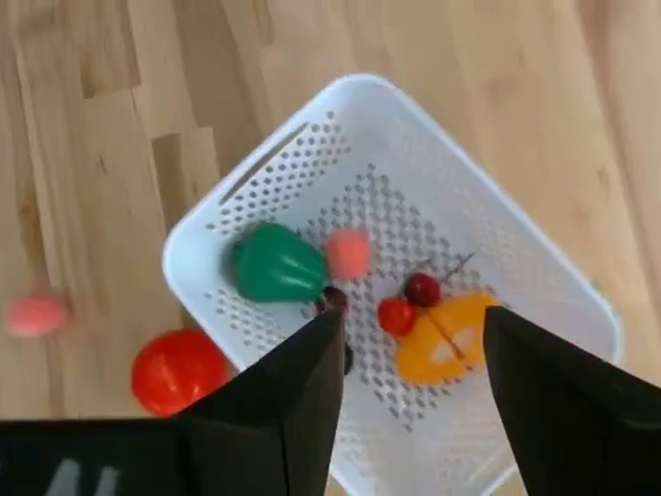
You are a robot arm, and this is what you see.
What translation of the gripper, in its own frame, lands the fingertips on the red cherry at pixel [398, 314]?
2 mm to the right, 78 mm down and 146 mm forward.

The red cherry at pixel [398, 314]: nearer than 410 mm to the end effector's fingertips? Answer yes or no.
Yes.

